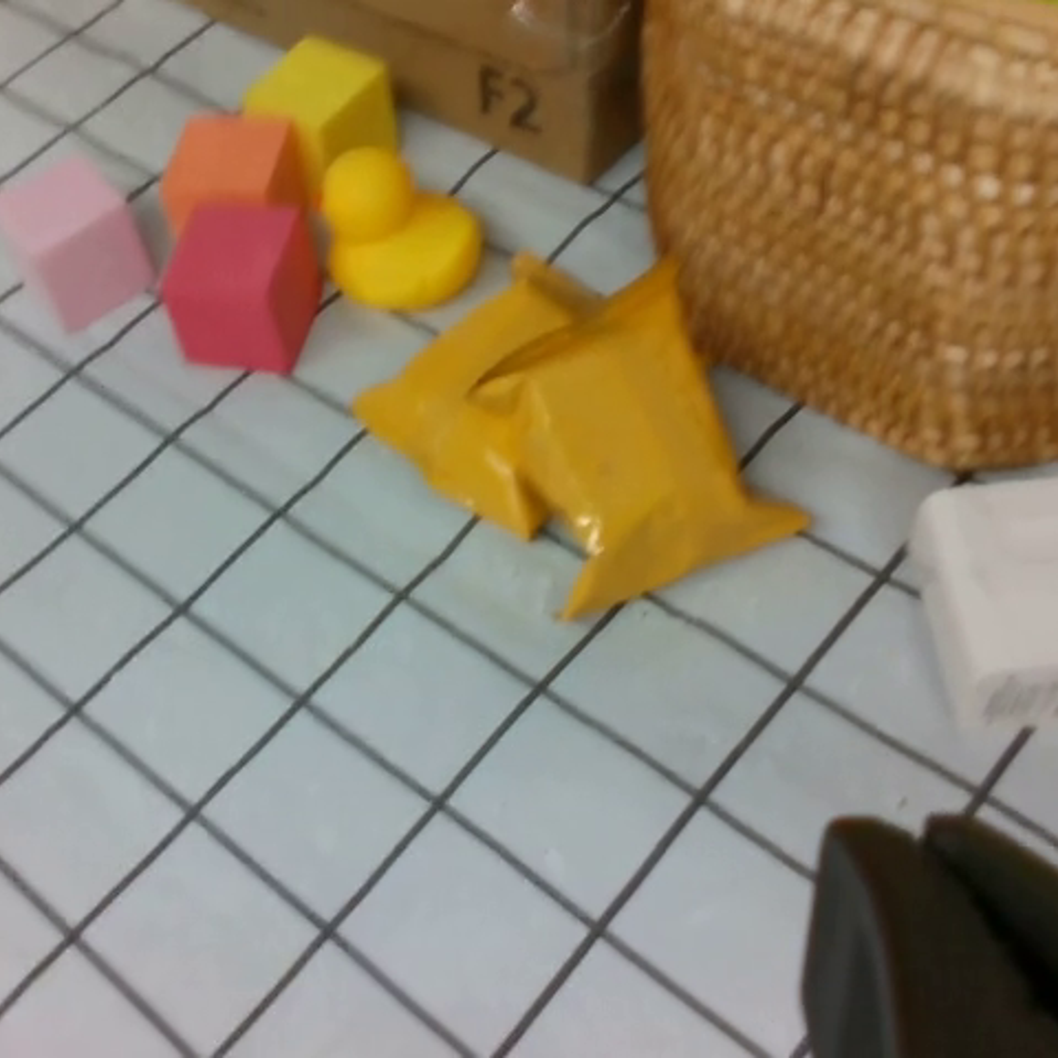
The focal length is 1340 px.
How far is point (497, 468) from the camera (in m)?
0.358
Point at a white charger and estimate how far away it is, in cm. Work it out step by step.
Position in the image: (997, 549)
Edges: (999, 483), (999, 724)
Span in the image = 724 - 483 = 241 px
Physical span ≈ 5.8 cm
Depth = focal length × physical span / span in the image = 1340 × 5.8 / 241 = 32.2 cm
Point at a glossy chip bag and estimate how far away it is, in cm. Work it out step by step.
Position in the image: (627, 450)
Edges: (560, 331), (688, 572)
Span in the image = √((688 - 560)² + (572 - 331)²) = 273 px
Physical span ≈ 7.0 cm
Depth = focal length × physical span / span in the image = 1340 × 7.0 / 273 = 34.4 cm
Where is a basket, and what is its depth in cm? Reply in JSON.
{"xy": [871, 164], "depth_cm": 31.5}
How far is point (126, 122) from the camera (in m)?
0.509
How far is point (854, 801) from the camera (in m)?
0.314
